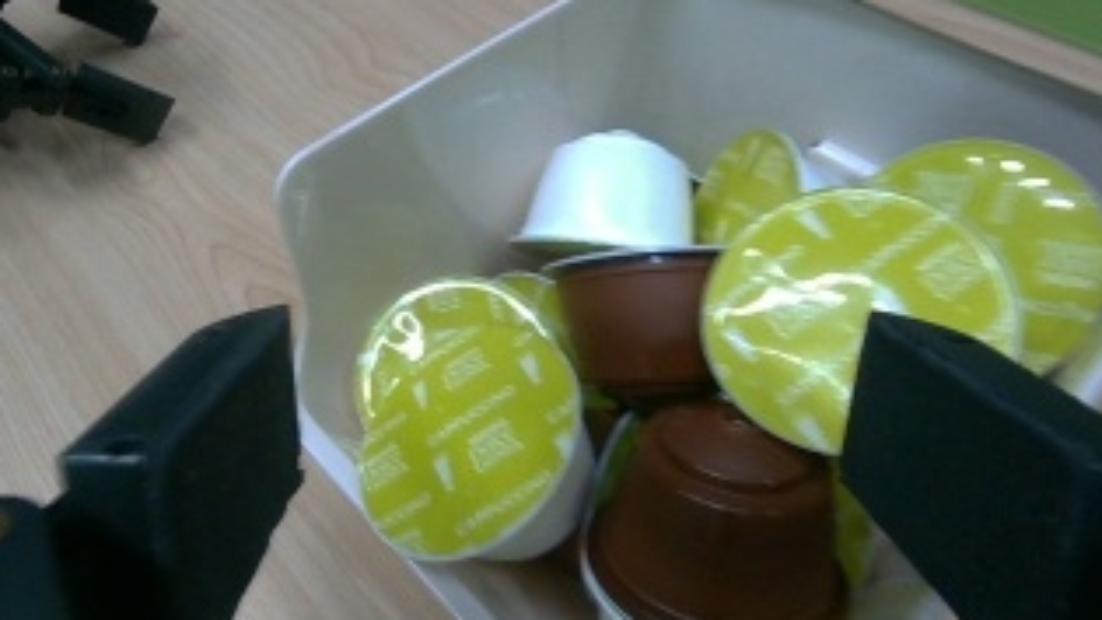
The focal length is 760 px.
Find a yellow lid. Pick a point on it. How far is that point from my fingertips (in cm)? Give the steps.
Where the fingertips would meet: at (555, 366), depth ≈ 11.2 cm
Yellow lid: at (855, 250), depth ≈ 14.4 cm
Forward = object depth − fingertip depth = 14.4 − 11.2 = 3.2 cm
Right of the fingertips ≈ 6.0 cm
Down from the fingertips ≈ -2.0 cm
Straight-line distance = √(forward² + right² + down²) = √(3.2² + 6.0² + (-2.0)²) = 7.1 cm
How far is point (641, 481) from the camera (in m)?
0.150
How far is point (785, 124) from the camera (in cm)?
20.7
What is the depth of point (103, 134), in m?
0.348
